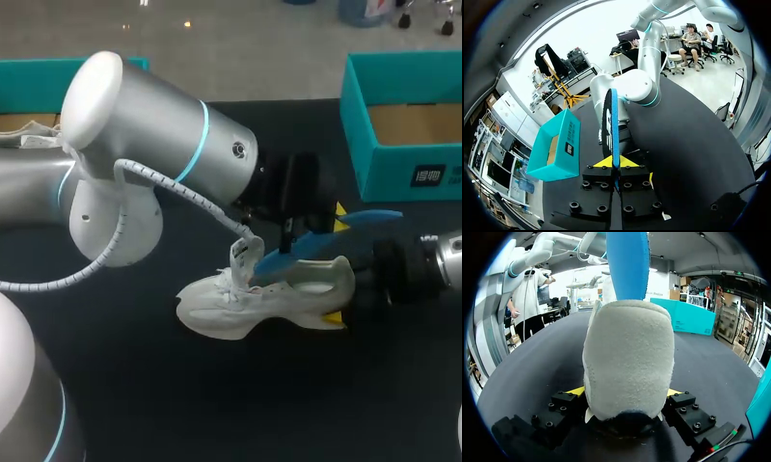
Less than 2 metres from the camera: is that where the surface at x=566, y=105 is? no
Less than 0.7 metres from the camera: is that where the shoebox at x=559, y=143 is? yes
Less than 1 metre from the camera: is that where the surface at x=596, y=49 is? no
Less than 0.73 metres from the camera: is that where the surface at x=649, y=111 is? yes
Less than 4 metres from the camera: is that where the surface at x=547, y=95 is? yes
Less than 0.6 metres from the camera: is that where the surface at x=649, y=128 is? yes
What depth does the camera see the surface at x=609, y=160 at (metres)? 0.102
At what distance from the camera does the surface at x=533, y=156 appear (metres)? 0.419
